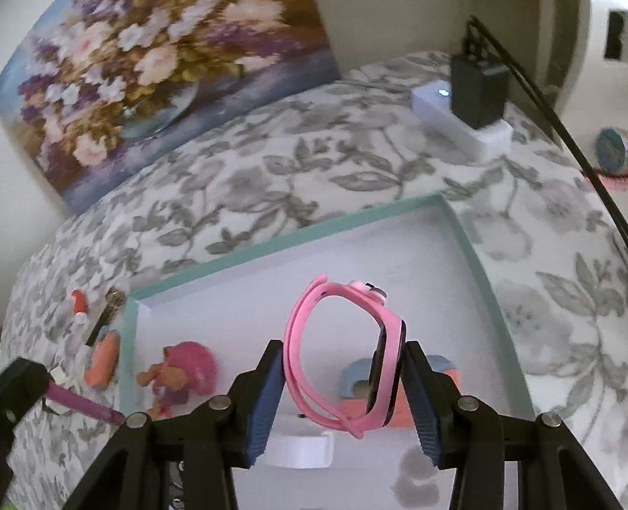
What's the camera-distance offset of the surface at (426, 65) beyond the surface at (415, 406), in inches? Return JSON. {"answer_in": 10.4}
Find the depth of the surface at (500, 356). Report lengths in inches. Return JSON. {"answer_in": 5.8}
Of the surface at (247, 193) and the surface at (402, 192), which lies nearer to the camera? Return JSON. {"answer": "surface at (402, 192)"}
